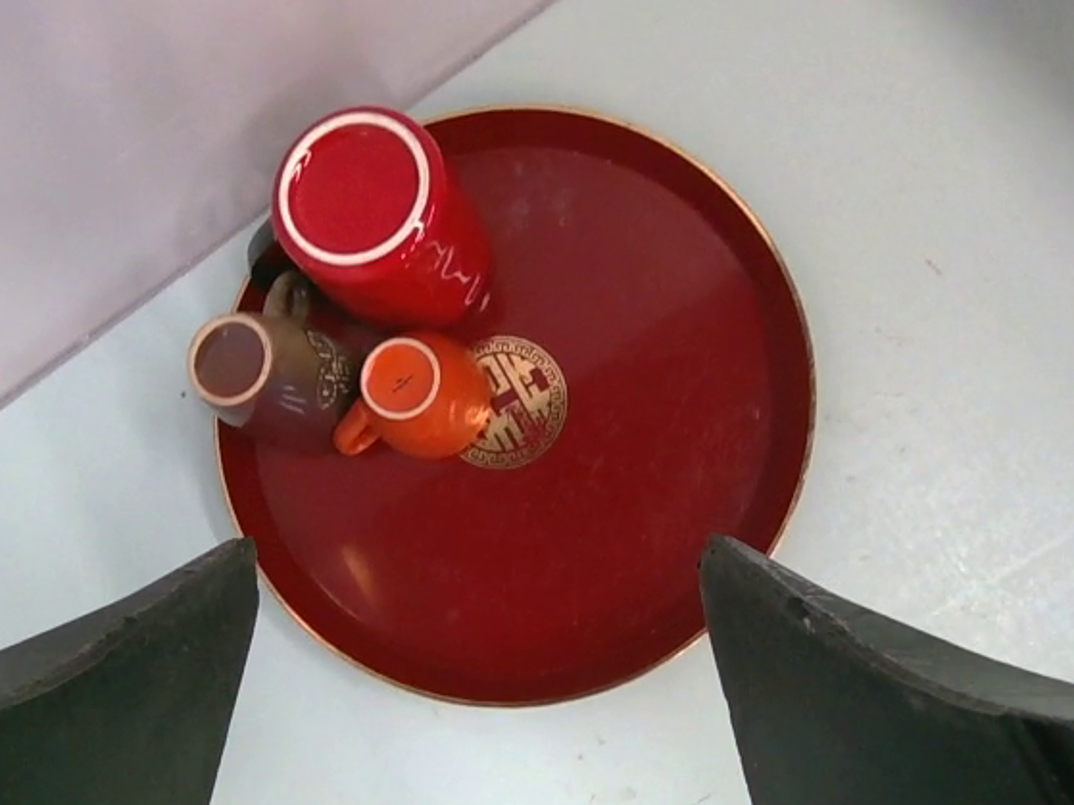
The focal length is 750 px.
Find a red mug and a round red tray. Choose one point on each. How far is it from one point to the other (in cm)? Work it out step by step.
Red mug: pixel (373, 216), depth: about 32.5 cm
Round red tray: pixel (517, 571), depth: about 38.5 cm
Offset in the image plane: about 17.5 cm
Depth offset = 38.5 - 32.5 = 6.0 cm
Total distance = sqrt(offset in the image plane^2 + depth offset^2) = sqrt(17.5^2 + 6.0^2) = 18.5 cm
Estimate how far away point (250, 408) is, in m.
0.335
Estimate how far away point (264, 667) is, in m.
0.410
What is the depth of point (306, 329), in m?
0.364
